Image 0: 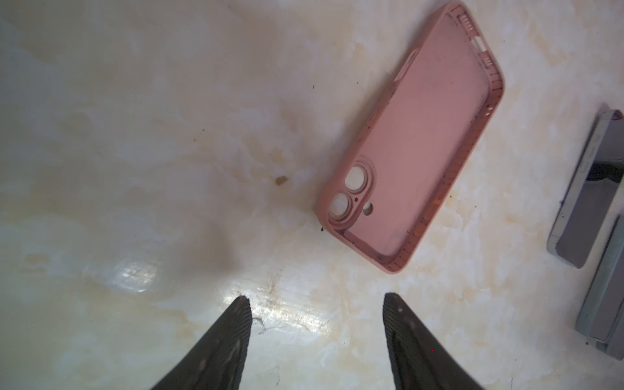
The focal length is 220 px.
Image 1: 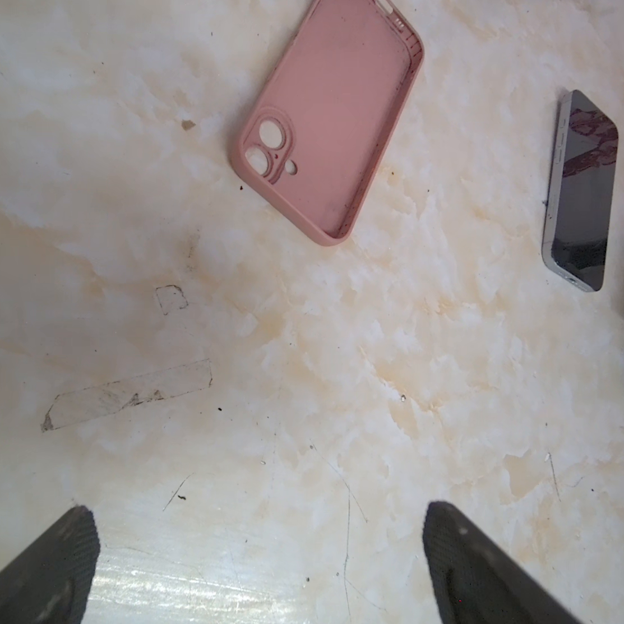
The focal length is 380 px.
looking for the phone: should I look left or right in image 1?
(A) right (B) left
A
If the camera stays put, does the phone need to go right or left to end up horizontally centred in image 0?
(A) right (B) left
B
